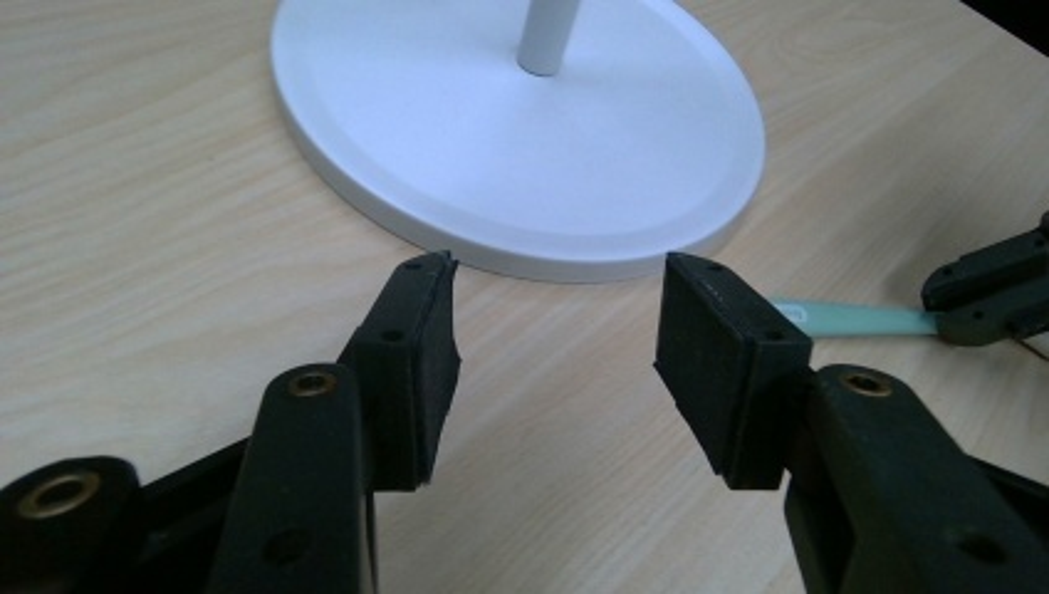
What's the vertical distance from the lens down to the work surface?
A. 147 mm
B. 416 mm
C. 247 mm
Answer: A.
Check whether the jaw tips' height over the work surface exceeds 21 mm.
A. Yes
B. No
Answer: A.
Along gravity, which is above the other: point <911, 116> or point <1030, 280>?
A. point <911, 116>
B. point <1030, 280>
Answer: B.
